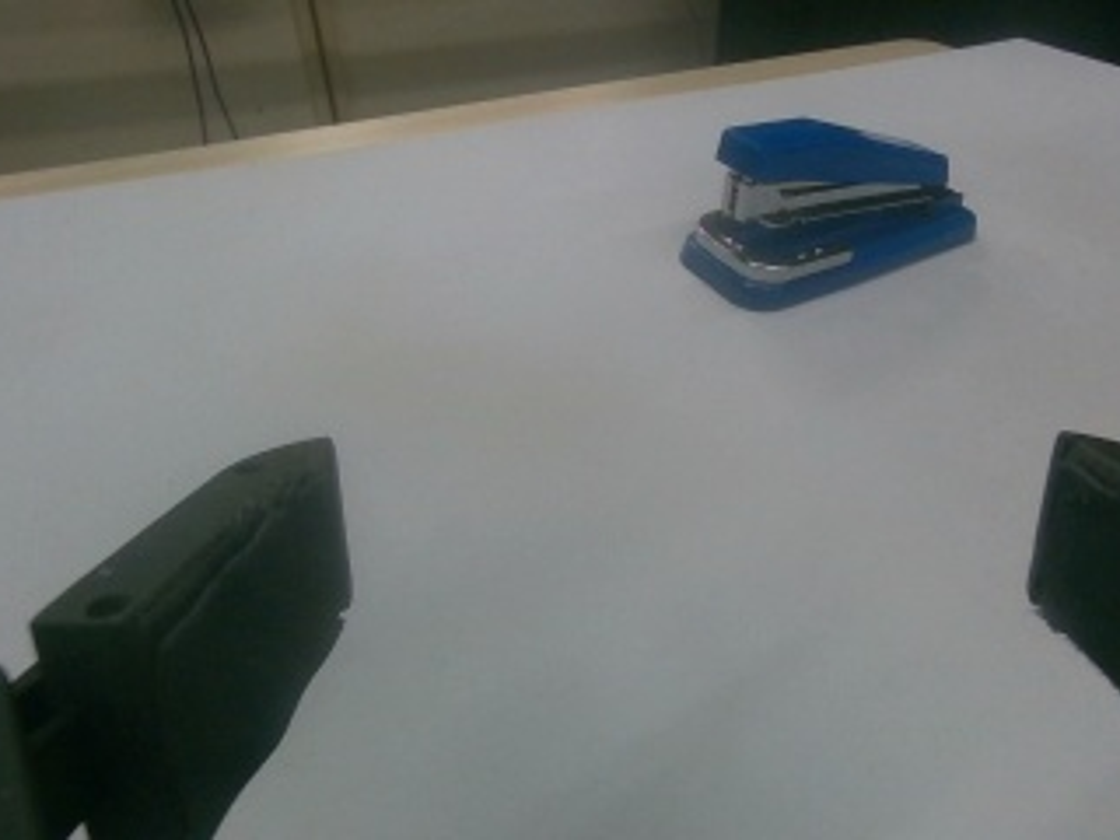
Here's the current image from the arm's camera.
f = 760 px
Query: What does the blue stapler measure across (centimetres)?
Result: 6.7cm
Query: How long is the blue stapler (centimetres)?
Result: 11.6cm
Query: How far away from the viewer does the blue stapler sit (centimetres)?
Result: 30.6cm
